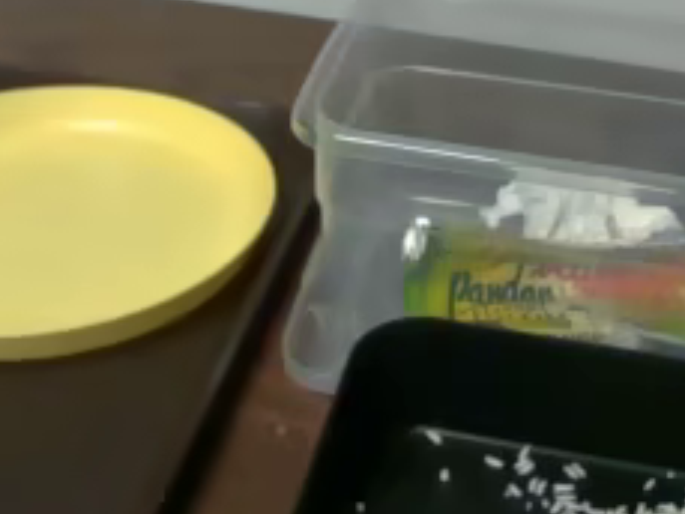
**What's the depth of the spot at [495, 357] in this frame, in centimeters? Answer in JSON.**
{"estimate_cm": 30.9}

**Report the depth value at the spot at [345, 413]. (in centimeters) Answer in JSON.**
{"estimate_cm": 29.5}

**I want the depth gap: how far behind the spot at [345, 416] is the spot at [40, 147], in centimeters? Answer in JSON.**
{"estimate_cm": 16.5}

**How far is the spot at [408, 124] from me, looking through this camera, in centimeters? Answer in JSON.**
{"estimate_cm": 39.5}

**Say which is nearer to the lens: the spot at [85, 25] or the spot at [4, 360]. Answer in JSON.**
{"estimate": "spot at [4, 360]"}

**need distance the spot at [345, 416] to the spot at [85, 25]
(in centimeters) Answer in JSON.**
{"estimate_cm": 39.0}

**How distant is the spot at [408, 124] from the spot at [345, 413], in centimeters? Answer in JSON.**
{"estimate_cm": 14.5}

